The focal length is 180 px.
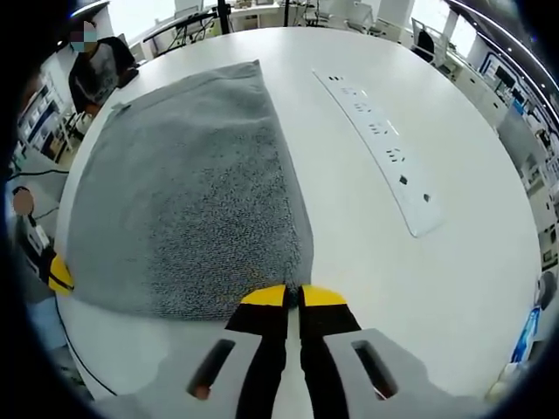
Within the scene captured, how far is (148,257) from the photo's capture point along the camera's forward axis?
0.12 m

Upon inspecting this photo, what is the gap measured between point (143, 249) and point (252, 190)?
115mm

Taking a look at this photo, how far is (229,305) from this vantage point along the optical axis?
11.2 centimetres

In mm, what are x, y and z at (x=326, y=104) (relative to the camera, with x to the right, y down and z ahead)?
(49, -126, 209)

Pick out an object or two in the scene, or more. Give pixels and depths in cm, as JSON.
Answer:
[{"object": "towel", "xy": [188, 192], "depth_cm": 14.4}]

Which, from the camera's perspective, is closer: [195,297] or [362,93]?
[195,297]

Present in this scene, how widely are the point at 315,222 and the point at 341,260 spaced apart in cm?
3.6

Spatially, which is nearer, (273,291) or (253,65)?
(273,291)

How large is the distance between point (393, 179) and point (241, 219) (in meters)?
0.15

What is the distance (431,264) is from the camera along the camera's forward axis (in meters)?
0.13

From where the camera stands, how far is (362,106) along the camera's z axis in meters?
0.21

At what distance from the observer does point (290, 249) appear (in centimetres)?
12.9

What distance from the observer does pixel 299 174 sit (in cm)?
16.2

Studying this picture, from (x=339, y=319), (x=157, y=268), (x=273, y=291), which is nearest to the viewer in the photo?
(x=339, y=319)

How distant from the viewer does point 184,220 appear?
0.14m

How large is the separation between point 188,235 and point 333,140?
6.45 inches

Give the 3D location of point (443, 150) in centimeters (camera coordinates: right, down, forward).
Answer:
(22.5, -7.6, 18.9)

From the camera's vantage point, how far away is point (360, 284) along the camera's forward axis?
12.4 centimetres
